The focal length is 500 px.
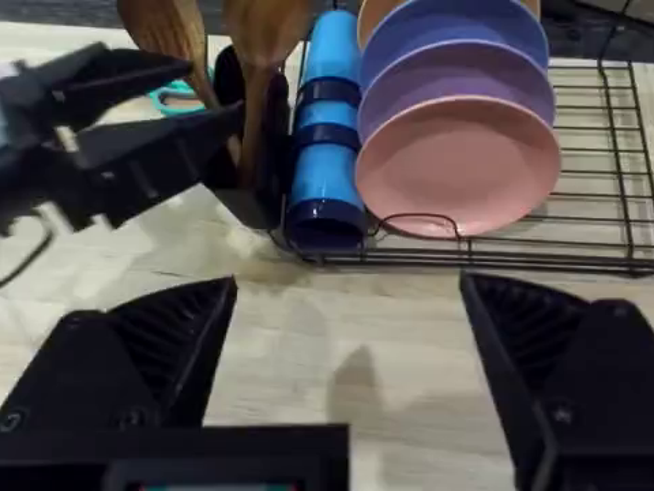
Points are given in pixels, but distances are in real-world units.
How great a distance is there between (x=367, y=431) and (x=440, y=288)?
0.512ft

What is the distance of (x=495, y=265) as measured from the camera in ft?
1.659

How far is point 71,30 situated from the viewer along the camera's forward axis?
658 mm

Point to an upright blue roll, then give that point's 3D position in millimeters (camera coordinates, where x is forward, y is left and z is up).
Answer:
(324, 124), at (472, 2, 115)

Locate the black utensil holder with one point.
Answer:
[259, 202]

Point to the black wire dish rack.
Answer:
(608, 205)

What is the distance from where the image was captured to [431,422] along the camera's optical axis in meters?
0.461

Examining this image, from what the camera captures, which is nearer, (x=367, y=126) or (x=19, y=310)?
(x=367, y=126)

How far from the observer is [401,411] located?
0.466 meters

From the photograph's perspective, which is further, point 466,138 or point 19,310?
point 19,310

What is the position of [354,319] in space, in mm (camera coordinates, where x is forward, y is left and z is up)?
(499, -28, -74)

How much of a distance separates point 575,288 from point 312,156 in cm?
29.3

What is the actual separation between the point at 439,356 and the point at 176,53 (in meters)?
0.360

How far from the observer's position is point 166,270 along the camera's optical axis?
53.2 centimetres

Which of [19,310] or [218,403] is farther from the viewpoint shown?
[19,310]

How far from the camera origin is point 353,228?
0.485 m

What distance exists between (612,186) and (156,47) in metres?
0.475

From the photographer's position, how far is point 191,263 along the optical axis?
0.532 metres

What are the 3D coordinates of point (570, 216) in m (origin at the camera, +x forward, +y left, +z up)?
(0.522, -0.258, 0.031)

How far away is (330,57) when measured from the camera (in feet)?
1.651
